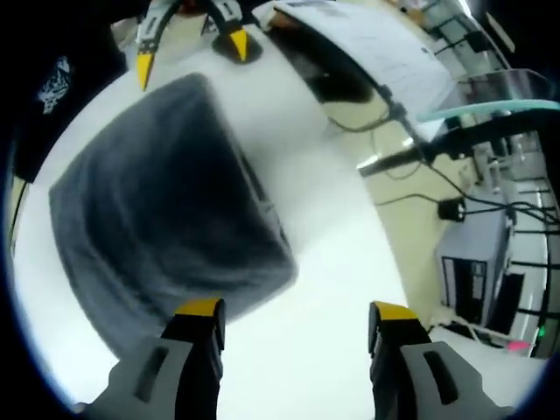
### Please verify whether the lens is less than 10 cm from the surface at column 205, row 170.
no

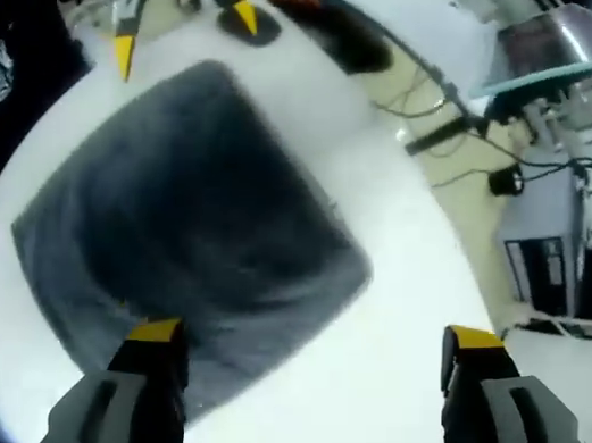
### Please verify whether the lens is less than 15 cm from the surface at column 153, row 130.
no

